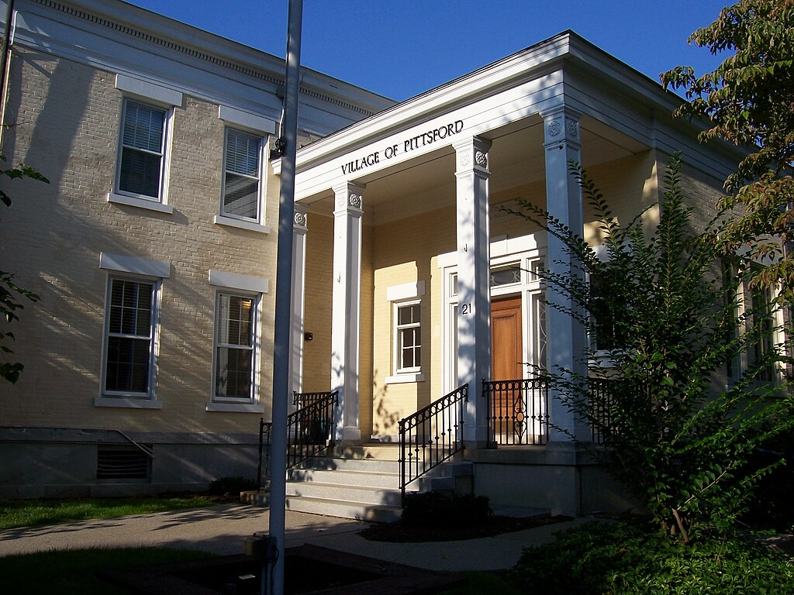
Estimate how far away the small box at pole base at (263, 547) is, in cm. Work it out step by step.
Endpoints: (244, 546), (276, 546)
Physical span ≈ 19.5 cm
Apparent span = 276 - 244 = 32 px
Focal length ≈ 780 px
Depth = focal length × physical span / apparent span = 780 × 19.5 / 32 = 475.3 cm
